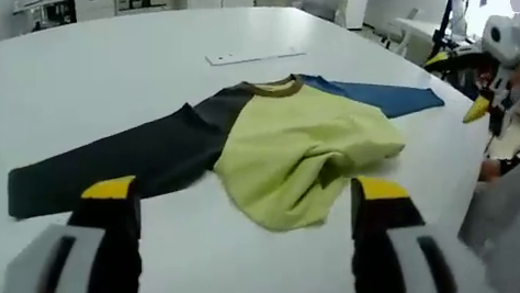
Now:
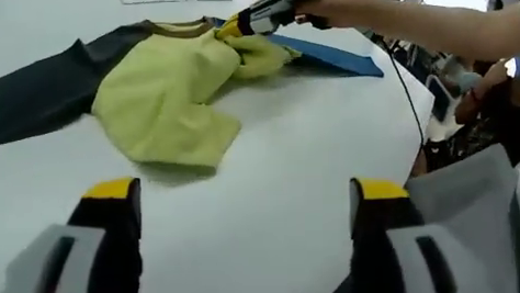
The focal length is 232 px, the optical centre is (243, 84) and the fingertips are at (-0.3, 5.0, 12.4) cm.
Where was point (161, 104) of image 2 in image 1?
[285, 166]
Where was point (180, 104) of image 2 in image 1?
[301, 165]
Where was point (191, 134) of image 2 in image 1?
[313, 193]
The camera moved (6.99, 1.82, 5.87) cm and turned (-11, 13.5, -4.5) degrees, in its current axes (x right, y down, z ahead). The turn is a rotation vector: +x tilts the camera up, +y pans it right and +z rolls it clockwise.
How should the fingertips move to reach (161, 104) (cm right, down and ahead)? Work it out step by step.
Match in image 1: (285, 166)
Lens distortion: too large to triangulate
Depth by eye ≈ 23.1 cm
Right of the camera ≈ -8.5 cm
Down from the camera ≈ 2.1 cm
Offset = (right, down, depth) − fingertips = (-8.5, 2.1, 23.1) − (-0.3, 5.0, 12.4) = (-8.2, -2.9, 10.7) cm
Between the fingers? no
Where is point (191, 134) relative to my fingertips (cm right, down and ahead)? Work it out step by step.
Match in image 1: (313, 193)
Lens distortion: too large to triangulate
Depth by eye ≈ 22.2 cm
Right of the camera ≈ -5.2 cm
Down from the camera ≈ 4.9 cm
Offset = (right, down, depth) − fingertips = (-5.2, 4.9, 22.2) − (-0.3, 5.0, 12.4) = (-4.9, -0.1, 9.8) cm
Between the fingers? no
